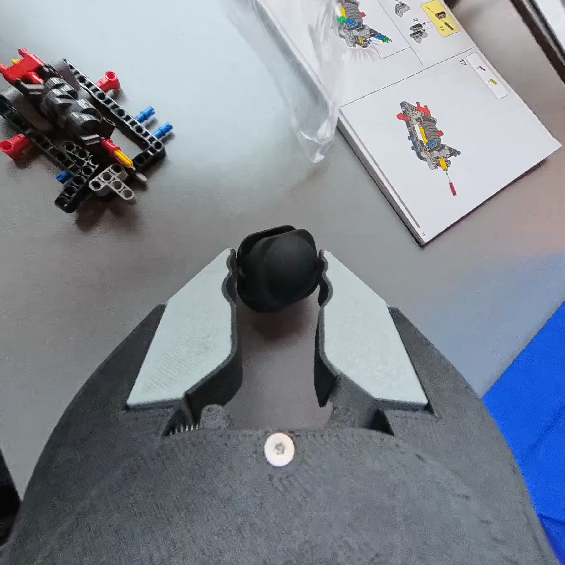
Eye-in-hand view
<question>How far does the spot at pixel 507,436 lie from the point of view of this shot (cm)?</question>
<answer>15.6 cm, roughly.</answer>
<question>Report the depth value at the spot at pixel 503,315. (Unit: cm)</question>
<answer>Its depth is about 21.5 cm.</answer>
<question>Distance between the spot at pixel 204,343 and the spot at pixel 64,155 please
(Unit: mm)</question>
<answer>Roughly 171 mm in a straight line.</answer>
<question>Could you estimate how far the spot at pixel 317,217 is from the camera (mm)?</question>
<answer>Maybe 195 mm.</answer>
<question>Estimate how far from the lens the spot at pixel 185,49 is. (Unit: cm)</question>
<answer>About 19.4 cm.</answer>
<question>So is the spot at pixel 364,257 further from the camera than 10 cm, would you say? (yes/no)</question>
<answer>Yes.</answer>
